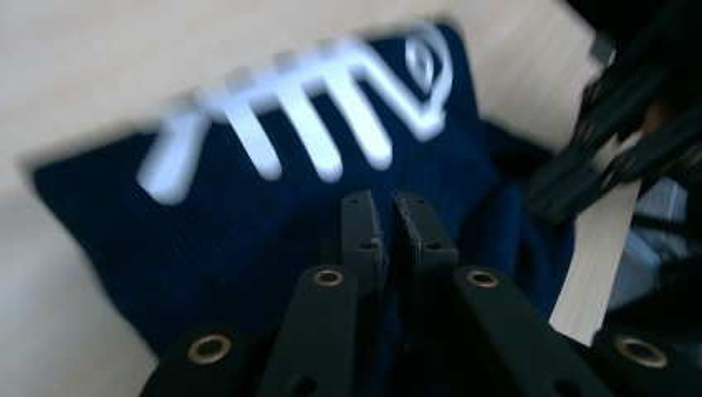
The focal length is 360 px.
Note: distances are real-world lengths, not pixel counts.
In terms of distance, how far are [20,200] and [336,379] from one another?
5.98 inches

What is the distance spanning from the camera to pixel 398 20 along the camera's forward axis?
254mm

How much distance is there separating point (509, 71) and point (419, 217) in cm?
24.5

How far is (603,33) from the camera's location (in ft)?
1.16

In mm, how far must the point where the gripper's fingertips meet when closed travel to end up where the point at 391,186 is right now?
65

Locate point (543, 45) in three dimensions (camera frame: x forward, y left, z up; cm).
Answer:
(31.6, -17.1, 13.6)

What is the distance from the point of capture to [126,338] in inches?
4.82

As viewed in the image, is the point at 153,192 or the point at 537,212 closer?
the point at 153,192

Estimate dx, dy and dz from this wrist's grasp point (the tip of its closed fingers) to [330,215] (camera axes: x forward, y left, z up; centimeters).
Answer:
(5.1, 1.9, 0.0)

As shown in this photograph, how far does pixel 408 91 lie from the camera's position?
19.9cm

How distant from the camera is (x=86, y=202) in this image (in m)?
0.12

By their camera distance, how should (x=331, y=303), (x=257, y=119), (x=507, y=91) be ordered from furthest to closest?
(x=507, y=91) > (x=257, y=119) > (x=331, y=303)

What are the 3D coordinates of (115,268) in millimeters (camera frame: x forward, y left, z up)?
(119, 79, -23)

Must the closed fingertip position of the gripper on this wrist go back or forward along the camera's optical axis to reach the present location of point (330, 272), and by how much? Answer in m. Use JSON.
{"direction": "back", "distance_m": 0.041}

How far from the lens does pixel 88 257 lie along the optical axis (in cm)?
12.2

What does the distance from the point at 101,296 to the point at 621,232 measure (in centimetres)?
31.7

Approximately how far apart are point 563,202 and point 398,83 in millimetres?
103

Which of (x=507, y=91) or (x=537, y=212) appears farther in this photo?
(x=507, y=91)

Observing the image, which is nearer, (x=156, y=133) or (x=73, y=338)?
(x=73, y=338)

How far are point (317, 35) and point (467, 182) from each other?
0.13m

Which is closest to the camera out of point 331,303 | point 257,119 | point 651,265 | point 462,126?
point 331,303

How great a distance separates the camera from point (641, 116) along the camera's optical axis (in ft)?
0.57

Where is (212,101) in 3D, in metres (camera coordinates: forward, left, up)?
(0.169, 0.065, 0.046)

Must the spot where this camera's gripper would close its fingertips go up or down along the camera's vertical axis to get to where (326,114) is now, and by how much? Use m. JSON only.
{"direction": "up", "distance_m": 0.049}

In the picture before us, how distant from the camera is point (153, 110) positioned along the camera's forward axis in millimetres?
166

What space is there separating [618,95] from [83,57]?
251mm

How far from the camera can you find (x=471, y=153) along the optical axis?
0.20 metres
